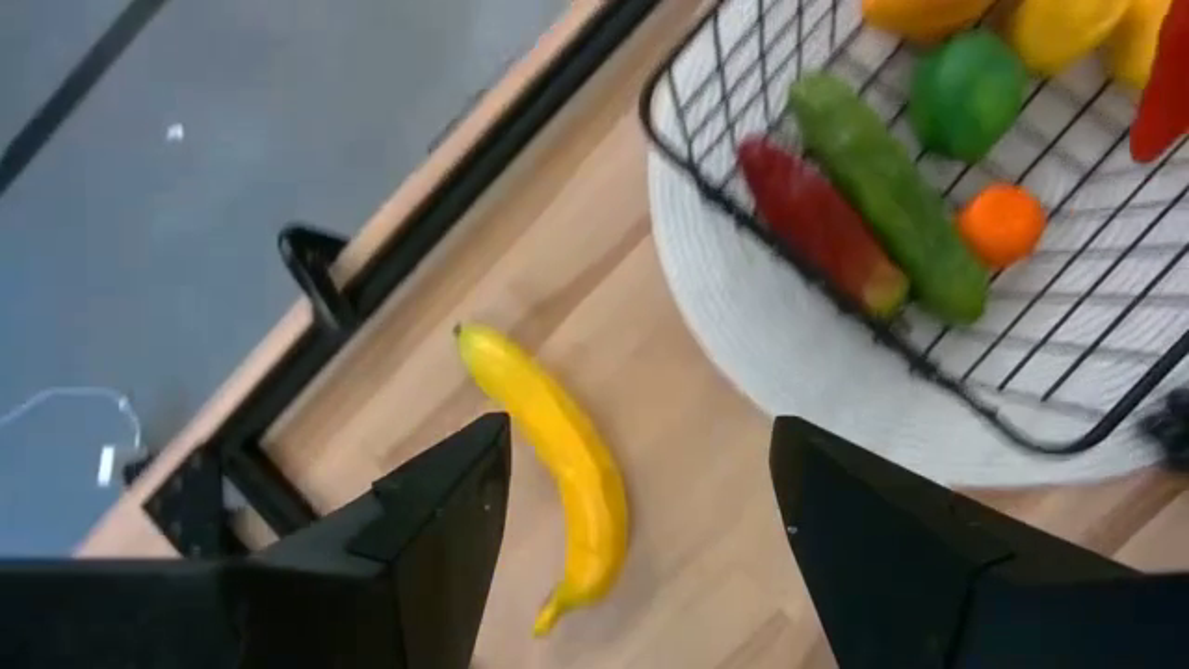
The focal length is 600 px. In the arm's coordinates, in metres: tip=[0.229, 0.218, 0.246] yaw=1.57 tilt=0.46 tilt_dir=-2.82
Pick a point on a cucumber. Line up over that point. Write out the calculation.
Cucumber: pixel (888, 183)
Spot straight below the gripper: (683, 405)
Error right in the image ≈ 0.111 m
Error up in the image ≈ 0.118 m
Image right, in the arm's axes = (cos(yaw), sin(yaw)) = (cos(1.57), sin(1.57)) = (0.001, 1.000)
Image up, in the arm's axes = (-sin(yaw), cos(yaw)) = (-1.000, 0.001)
Move = error right · image right + error up · image up = 0.111 · (0.001, 1.000) + 0.118 · (-1.000, 0.001) = (-0.118, 0.111) m
Goal = tip + move = (0.229, 0.218) + (-0.118, 0.111) = (0.111, 0.329) m
Length of the move = √((-0.118)² + 0.111²) = 0.162 m
Lined up before the move (within 0.02 m)? 0.162 ≥ 0.02, so no
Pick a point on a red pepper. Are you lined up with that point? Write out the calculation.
Red pepper: pixel (816, 222)
Spot straight below the gripper: (683, 405)
Error right in the image ≈ 0.075 m
Error up in the image ≈ 0.100 m
Image right, in the arm's axes = (cos(yaw), sin(yaw)) = (cos(1.57), sin(1.57)) = (0.001, 1.000)
Image up, in the arm's axes = (-sin(yaw), cos(yaw)) = (-1.000, 0.001)
Move = error right · image right + error up · image up = 0.075 · (0.001, 1.000) + 0.100 · (-1.000, 0.001) = (-0.100, 0.075) m
Goal = tip + move = (0.229, 0.218) + (-0.100, 0.075) = (0.129, 0.293) m
Length of the move = √((-0.100)² + 0.075²) = 0.125 m
Lined up (within 0.02 m)? 0.125 ≥ 0.02, so no
